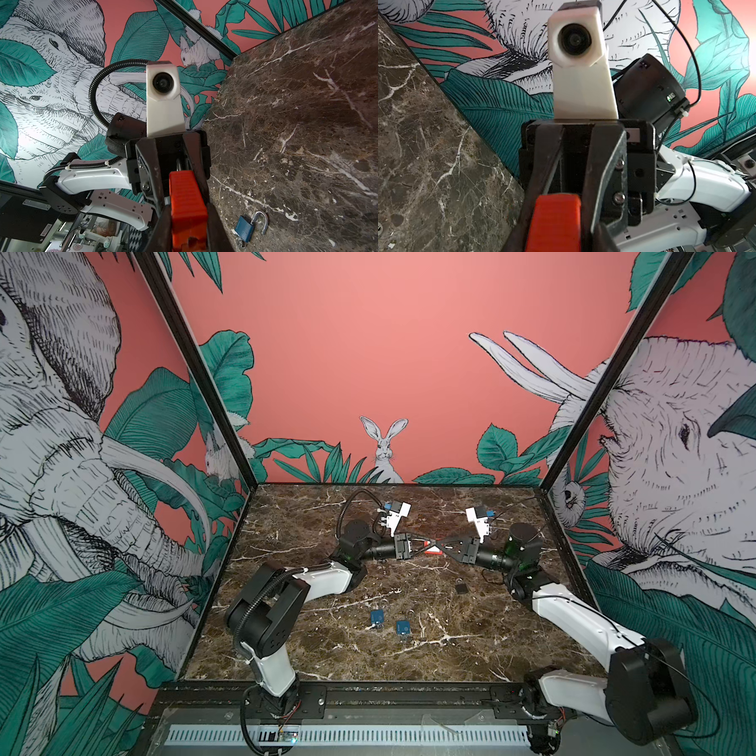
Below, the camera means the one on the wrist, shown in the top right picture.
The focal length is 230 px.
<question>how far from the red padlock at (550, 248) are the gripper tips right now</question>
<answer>roughly 1.6 cm</answer>
